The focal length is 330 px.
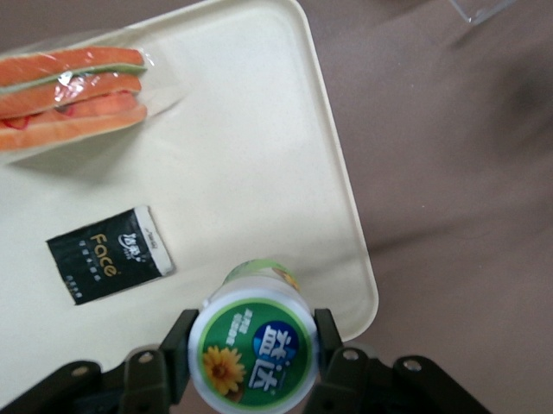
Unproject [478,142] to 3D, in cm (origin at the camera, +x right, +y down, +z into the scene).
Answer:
(14.7, -4.8, 24.5)

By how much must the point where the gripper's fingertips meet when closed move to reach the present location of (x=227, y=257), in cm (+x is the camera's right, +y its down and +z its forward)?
(-3.2, -1.4, 11.0)

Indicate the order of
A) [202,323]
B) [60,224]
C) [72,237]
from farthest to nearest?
[60,224], [72,237], [202,323]

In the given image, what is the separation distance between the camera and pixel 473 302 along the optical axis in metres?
0.262

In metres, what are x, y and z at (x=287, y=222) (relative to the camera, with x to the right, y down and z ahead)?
(0.005, 0.011, 0.259)

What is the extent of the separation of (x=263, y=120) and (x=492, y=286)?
22.1 centimetres

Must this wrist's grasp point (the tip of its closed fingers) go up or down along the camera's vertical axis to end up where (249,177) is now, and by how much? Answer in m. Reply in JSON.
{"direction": "up", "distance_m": 0.077}

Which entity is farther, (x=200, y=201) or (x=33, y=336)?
(x=33, y=336)

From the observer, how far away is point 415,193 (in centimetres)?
25.2

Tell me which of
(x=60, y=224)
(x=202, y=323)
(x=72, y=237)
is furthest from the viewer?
(x=60, y=224)

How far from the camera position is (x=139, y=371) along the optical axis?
0.321 ft

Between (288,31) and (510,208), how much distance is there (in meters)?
0.212

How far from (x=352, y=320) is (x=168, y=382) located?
190 millimetres

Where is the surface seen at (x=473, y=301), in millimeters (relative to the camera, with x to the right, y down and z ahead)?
(153, 75, 262)

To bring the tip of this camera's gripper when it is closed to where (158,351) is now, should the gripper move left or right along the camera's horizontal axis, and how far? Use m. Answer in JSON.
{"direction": "left", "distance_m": 0.030}

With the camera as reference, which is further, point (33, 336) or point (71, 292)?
point (33, 336)

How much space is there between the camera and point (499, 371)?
0.882 feet

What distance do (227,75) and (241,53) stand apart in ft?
0.062

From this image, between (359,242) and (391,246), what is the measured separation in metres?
0.025

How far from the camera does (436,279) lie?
0.261m

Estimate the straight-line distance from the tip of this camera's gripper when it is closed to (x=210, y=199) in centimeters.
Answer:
12.8

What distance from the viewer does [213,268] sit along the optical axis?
26.6 cm

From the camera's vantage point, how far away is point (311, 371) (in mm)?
133

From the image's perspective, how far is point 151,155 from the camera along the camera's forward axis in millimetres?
256

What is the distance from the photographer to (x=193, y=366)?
0.131 m

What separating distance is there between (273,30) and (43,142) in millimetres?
165

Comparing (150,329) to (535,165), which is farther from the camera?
(150,329)
